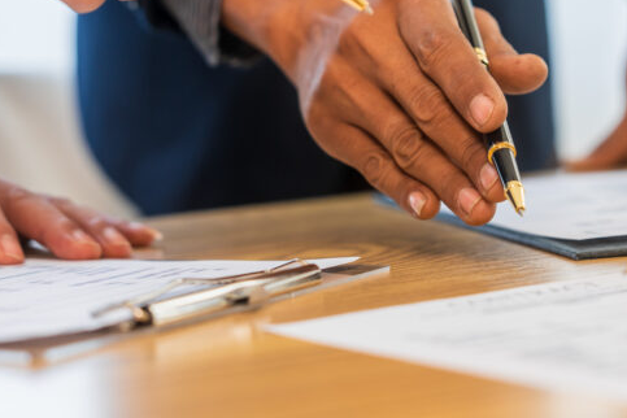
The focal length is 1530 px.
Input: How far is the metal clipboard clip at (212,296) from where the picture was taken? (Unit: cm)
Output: I'd estimate 57.0 centimeters.
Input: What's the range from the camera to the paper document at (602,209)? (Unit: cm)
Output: Somewhere near 77.8 centimeters.
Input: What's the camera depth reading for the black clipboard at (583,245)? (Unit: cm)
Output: I'd estimate 65.9 centimeters.
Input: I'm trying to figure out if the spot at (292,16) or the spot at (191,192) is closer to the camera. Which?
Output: The spot at (292,16), by the look of it.
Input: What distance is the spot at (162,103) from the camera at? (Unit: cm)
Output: The camera is 114.9 centimeters from the spot at (162,103).
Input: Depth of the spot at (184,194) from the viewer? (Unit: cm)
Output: That's 117.6 centimeters.
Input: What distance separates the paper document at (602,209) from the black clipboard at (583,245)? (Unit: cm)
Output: Somewhere around 12.2 centimeters.
